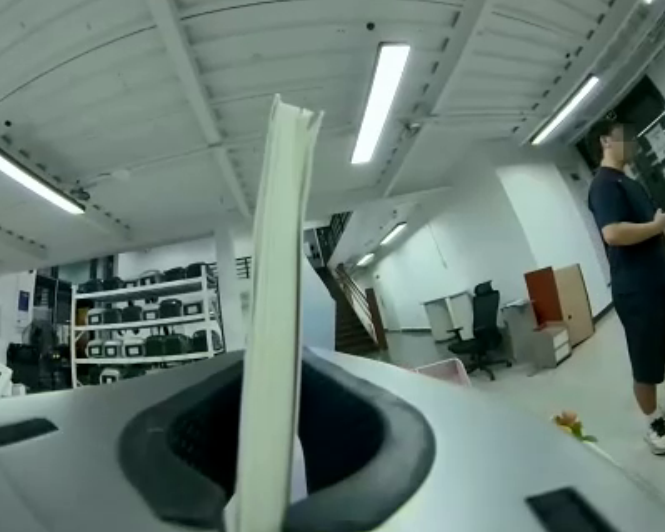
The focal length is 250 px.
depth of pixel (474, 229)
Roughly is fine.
About 141 in from the camera.
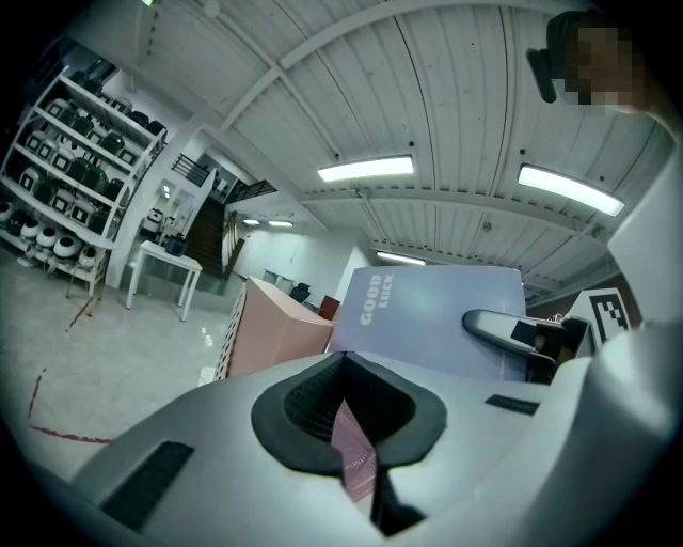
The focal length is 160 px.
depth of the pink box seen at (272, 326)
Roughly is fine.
About 6 in from the camera.
